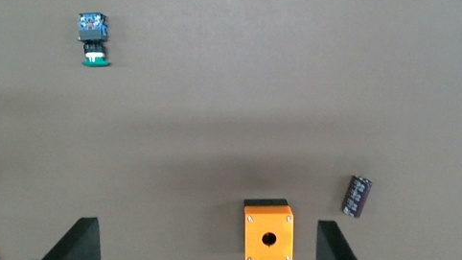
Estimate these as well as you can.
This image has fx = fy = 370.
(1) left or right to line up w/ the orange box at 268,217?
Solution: Right.
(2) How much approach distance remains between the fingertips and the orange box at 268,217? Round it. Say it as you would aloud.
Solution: Thirty-seven centimetres.
